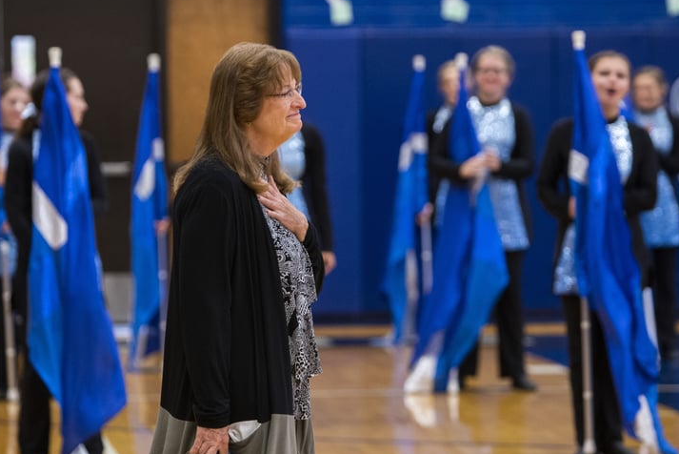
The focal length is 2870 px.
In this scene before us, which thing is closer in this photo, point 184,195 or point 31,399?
point 184,195

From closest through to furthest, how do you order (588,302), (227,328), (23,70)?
(227,328), (588,302), (23,70)

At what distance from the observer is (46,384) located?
500 inches

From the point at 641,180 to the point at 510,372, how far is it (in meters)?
4.44

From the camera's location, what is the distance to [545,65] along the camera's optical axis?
24.2 metres

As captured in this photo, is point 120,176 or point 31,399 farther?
point 120,176

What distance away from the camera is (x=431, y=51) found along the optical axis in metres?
24.0

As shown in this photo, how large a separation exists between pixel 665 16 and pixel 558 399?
875 centimetres

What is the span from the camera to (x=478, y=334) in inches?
672

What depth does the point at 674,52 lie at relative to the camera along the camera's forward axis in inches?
956

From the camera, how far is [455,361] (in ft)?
56.3

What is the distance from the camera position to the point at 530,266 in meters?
24.4

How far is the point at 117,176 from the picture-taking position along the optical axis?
24221 millimetres

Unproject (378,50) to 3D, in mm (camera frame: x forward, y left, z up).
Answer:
(24054, -327, 1479)

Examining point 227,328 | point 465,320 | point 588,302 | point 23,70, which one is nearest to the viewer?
point 227,328

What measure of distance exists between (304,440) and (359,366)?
12.7m

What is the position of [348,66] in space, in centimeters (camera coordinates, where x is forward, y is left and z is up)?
(2401, -7, 134)

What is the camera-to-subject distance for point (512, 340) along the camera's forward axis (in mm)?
17512

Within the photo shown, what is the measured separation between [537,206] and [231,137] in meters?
17.3

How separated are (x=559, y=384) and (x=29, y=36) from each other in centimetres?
782

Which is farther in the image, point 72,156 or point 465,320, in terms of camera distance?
point 465,320

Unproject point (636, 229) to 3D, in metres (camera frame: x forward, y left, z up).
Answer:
(13.29, -1.37, -0.01)

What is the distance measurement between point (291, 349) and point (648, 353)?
5.87m
